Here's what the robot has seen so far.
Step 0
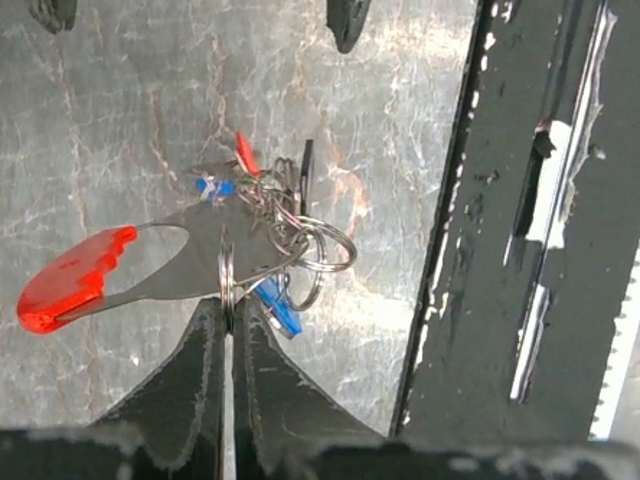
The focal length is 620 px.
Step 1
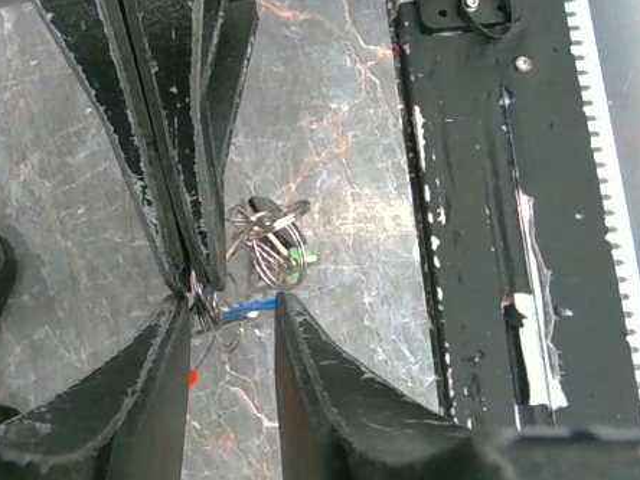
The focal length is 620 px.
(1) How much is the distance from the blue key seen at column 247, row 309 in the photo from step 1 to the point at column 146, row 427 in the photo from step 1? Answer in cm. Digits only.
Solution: 33.1
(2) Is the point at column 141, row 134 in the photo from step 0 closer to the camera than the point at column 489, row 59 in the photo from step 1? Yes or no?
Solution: Yes.
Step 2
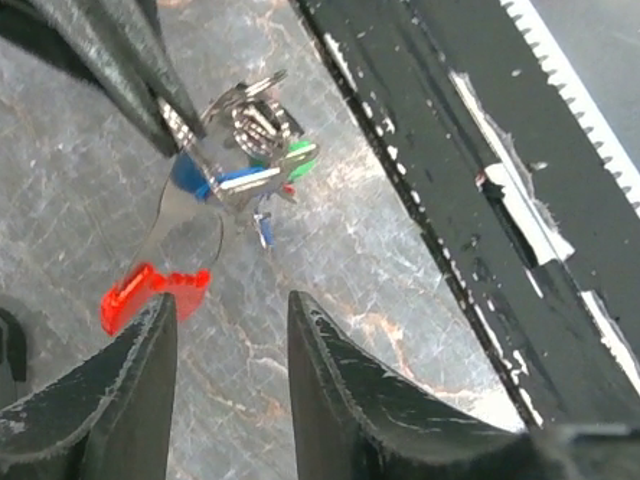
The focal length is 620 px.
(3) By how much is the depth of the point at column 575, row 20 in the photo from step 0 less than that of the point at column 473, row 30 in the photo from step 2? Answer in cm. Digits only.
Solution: 5.9
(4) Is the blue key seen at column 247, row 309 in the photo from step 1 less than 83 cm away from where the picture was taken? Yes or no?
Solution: Yes.
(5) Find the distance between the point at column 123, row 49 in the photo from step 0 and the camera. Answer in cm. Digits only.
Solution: 33.7
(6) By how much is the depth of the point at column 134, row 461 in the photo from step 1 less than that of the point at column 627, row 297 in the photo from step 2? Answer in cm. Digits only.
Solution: 33.4
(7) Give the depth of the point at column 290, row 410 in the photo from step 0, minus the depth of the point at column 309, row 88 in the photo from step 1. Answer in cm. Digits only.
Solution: -35.4
